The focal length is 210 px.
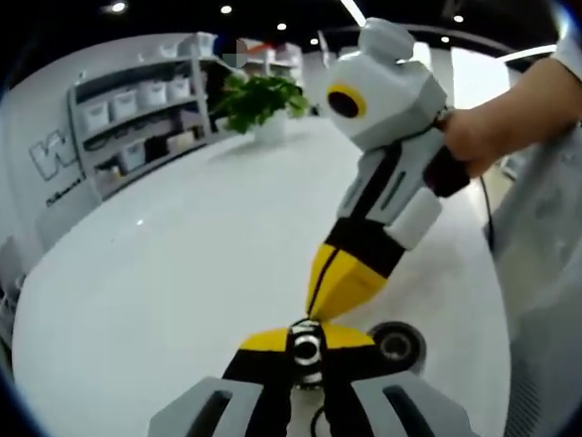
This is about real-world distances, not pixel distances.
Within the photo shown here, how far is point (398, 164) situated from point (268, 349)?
0.391ft

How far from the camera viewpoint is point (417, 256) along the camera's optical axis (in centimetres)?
17.9

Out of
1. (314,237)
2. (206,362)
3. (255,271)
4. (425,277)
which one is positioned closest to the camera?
(206,362)

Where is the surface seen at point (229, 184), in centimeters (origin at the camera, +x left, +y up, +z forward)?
(13.1, 7.4, 43.8)

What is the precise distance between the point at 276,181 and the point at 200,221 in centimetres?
16.7

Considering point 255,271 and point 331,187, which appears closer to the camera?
point 255,271

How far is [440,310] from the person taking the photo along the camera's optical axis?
12.3 cm

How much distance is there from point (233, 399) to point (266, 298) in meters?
0.124

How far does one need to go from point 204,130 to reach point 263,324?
2822mm

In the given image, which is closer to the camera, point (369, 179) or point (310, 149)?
point (369, 179)

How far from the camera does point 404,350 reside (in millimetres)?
93

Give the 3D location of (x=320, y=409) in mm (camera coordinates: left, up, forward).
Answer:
(-15, -108, 83)

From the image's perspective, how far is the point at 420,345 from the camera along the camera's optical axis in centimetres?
9.2

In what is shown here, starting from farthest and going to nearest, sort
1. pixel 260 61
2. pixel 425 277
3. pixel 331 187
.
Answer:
pixel 260 61 → pixel 331 187 → pixel 425 277

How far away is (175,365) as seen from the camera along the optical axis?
0.116 m

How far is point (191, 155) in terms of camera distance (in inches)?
38.66

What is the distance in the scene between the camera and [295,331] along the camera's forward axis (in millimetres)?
112

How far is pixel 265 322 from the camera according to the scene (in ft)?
0.486

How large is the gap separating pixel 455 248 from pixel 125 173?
7.881 ft

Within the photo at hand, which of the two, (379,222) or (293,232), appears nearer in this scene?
(379,222)

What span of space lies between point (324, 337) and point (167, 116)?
2867 mm

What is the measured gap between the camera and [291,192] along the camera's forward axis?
349 mm

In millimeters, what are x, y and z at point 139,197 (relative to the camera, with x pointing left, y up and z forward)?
(474, 74, 536)
